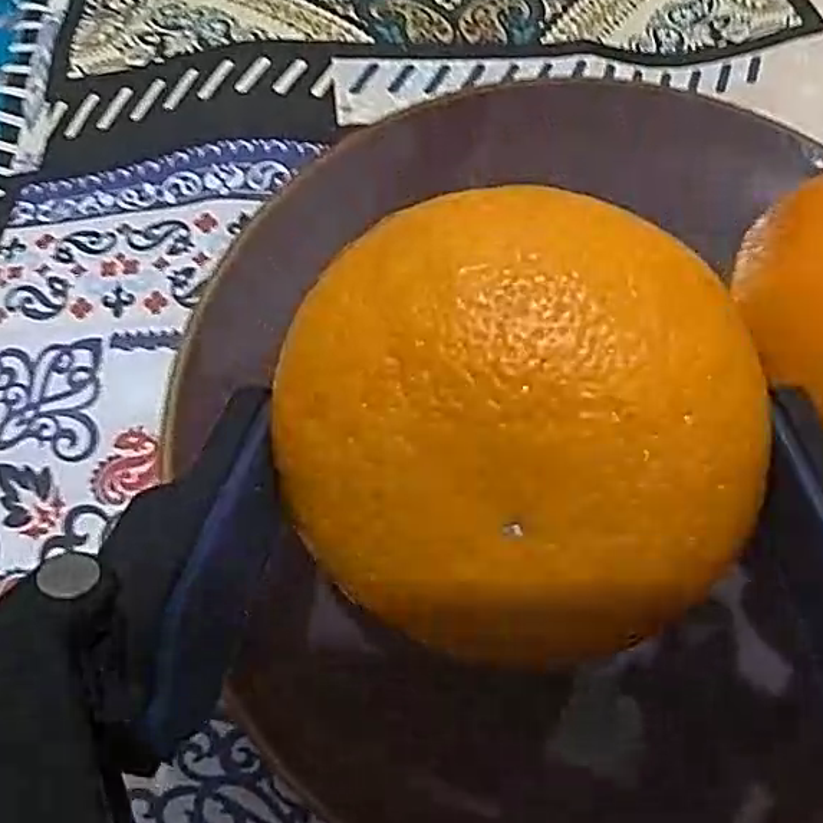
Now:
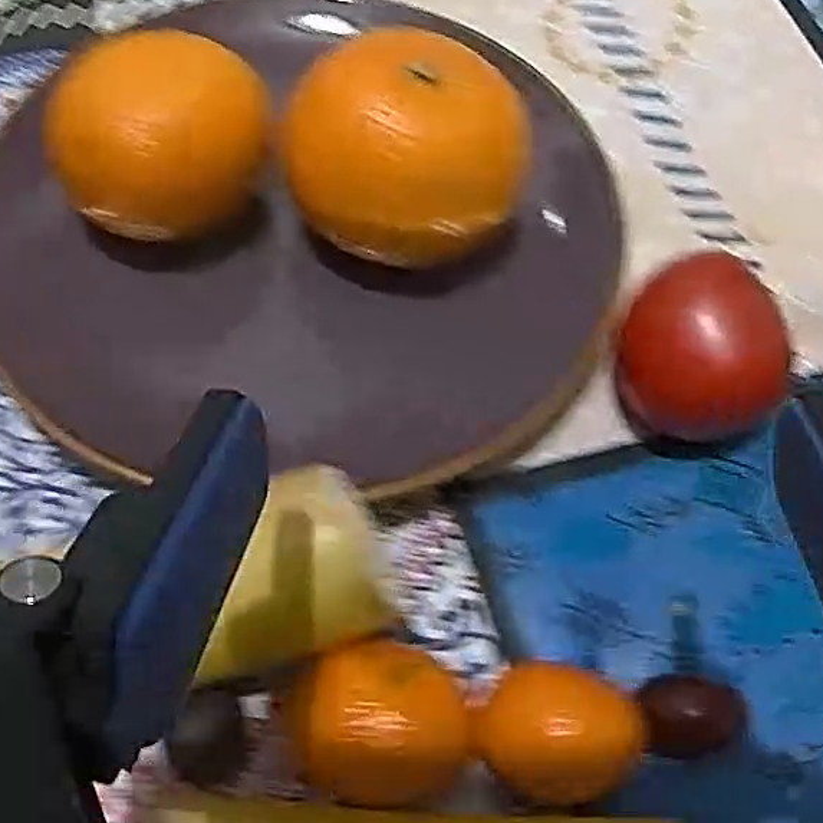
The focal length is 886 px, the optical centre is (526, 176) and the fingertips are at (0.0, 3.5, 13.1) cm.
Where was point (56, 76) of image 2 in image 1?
[308, 204]
